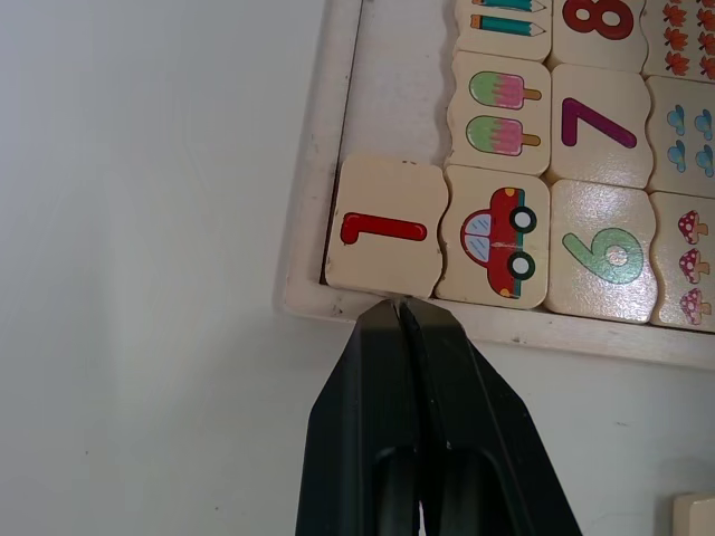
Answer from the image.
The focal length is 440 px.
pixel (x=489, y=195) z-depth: 4.4 inches
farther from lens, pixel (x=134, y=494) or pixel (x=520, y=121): pixel (x=520, y=121)
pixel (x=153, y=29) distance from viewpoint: 4.9 inches
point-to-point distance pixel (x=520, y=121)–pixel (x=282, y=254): 2.8 inches
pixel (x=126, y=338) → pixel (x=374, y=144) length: 3.1 inches
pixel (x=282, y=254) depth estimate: 4.3 inches
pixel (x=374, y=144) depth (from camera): 4.5 inches
